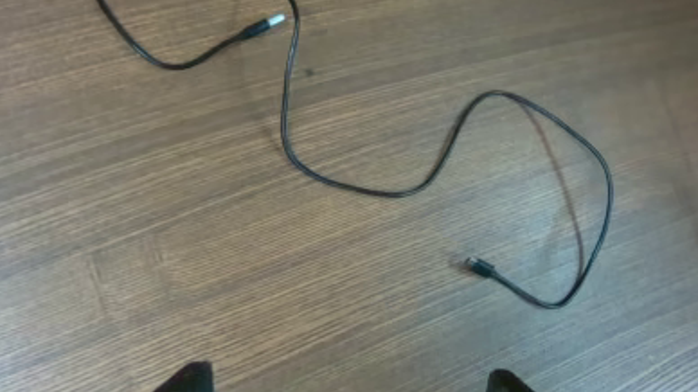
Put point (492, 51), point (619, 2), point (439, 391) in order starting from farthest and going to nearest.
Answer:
point (619, 2), point (492, 51), point (439, 391)

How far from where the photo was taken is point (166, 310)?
35.1 centimetres

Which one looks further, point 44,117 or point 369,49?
point 369,49

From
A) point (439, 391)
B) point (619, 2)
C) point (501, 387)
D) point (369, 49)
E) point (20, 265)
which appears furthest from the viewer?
point (619, 2)

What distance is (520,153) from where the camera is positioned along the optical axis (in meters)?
0.451

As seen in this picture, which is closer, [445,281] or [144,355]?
[144,355]

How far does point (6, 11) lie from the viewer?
35.9 cm

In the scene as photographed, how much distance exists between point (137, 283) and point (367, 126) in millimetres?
185

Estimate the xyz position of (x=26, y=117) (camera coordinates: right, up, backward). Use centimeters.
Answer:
(-19.4, 4.7, -35.0)

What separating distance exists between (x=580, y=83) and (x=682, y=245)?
6.31 inches

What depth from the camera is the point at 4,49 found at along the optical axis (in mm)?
354

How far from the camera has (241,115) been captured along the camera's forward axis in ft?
1.280

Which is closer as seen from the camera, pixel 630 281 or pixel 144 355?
pixel 144 355

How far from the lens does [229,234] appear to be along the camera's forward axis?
0.372 metres

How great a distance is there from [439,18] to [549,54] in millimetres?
102

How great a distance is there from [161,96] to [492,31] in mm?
263

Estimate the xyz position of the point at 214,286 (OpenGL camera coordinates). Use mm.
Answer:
(-83, -56, -362)

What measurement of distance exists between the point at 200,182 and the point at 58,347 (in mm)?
124

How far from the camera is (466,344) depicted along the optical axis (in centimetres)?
40.5

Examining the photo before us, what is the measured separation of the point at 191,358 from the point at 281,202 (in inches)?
4.38

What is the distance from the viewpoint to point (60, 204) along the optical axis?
0.346 m

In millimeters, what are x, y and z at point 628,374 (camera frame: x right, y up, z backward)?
(212, -136, -439)

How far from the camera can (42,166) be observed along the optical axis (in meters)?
0.347
